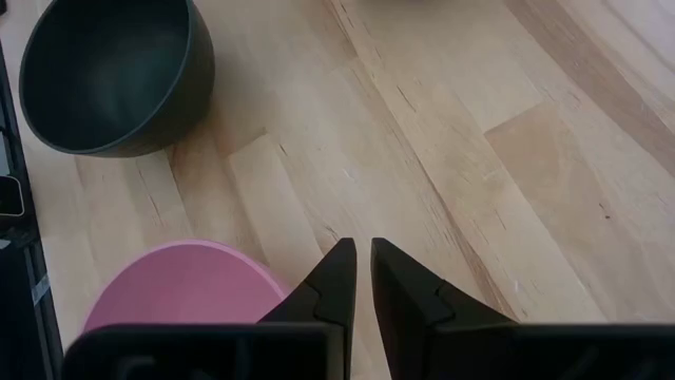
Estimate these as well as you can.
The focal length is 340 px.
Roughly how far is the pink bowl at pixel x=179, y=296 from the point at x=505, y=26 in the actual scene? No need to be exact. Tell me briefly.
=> It comes to 295 millimeters.
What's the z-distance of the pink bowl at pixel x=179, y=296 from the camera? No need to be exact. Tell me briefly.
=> The pink bowl at pixel x=179, y=296 sits about 231 millimeters away.
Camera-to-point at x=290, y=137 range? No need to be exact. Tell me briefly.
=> Around 269 millimeters.
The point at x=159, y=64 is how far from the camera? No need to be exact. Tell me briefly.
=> Roughly 294 millimeters from the viewpoint.
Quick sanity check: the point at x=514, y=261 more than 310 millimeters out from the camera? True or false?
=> False
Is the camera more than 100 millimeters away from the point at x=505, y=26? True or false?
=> True
